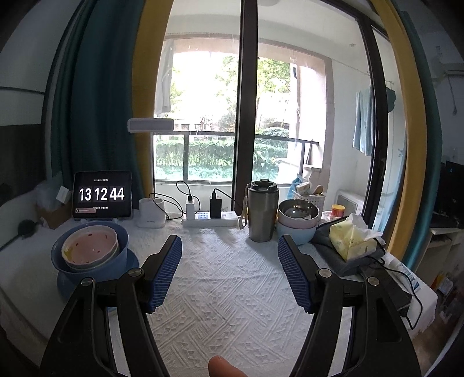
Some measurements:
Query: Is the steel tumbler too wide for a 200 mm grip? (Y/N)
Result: N.
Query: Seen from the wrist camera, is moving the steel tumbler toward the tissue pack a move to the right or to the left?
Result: Right.
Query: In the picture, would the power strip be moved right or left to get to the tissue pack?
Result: Right.
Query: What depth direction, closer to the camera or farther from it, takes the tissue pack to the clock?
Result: Farther.
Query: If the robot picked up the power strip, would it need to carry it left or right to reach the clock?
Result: Left.
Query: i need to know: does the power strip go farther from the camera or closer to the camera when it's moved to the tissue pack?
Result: Closer.
